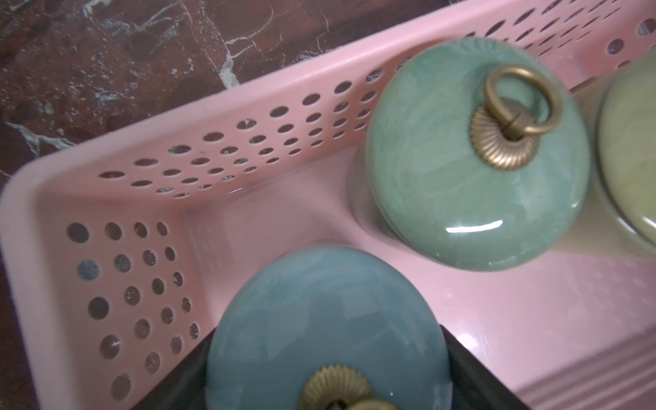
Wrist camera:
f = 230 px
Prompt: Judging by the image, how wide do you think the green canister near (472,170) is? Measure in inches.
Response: 3.1 inches

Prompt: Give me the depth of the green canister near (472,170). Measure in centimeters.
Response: 7.2 centimeters

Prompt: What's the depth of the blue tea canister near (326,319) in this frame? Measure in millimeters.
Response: 68 millimeters

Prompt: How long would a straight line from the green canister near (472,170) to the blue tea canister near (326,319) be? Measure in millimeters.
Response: 62 millimeters

